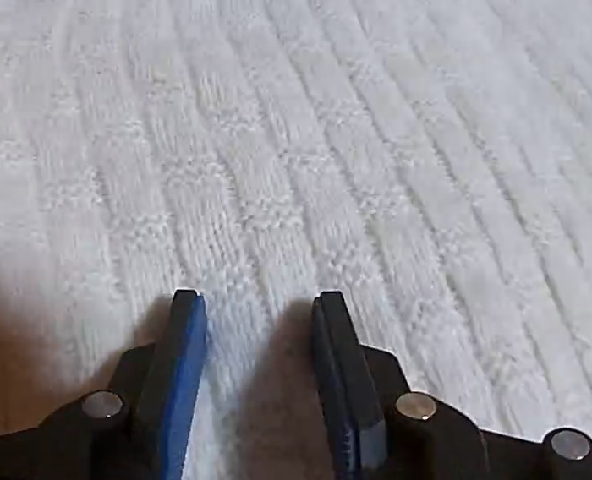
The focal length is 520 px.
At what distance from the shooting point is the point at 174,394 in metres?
0.091

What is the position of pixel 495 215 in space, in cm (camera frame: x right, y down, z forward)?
(6.7, -0.7, 16.8)

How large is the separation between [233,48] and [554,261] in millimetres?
144

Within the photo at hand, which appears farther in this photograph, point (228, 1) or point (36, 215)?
point (228, 1)

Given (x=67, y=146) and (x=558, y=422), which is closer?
(x=558, y=422)

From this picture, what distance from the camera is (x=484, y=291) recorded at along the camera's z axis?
0.150 m

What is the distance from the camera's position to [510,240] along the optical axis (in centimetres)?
16.3

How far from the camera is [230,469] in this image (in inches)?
4.47

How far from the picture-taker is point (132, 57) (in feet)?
0.603

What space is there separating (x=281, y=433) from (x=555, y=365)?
83 mm

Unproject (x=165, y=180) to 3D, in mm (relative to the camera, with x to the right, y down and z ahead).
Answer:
(-40, -18, 154)

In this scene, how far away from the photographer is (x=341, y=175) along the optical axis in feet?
0.547

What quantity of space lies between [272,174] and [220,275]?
0.039 metres

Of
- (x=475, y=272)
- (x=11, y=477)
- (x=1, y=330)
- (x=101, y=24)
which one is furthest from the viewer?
(x=101, y=24)

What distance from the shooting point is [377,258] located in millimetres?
152

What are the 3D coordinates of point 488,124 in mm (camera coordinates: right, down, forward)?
(78, -44, 196)

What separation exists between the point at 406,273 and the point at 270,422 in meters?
0.059

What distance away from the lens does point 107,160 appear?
6.11 inches

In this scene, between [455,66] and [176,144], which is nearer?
[176,144]

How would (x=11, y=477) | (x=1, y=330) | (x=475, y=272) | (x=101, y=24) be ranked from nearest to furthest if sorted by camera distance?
(x=11, y=477)
(x=1, y=330)
(x=475, y=272)
(x=101, y=24)

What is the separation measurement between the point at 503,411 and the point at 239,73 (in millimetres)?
146

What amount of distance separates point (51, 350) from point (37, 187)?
54 millimetres

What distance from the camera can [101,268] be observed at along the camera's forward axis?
135 mm
